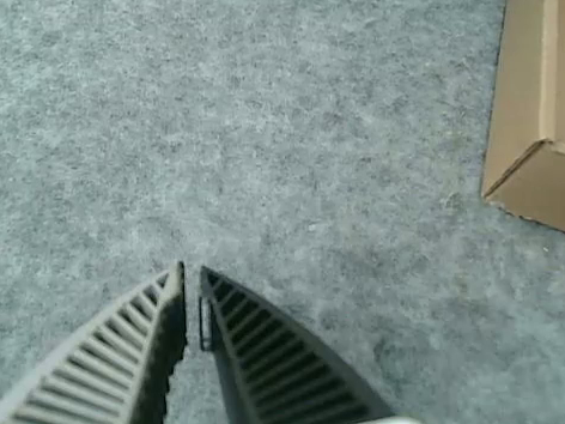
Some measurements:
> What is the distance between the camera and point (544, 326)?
~190 millimeters
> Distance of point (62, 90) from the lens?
~207 millimeters
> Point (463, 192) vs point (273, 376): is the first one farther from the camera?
yes
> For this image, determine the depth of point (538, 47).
~206 millimeters
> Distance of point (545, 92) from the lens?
~188 millimeters
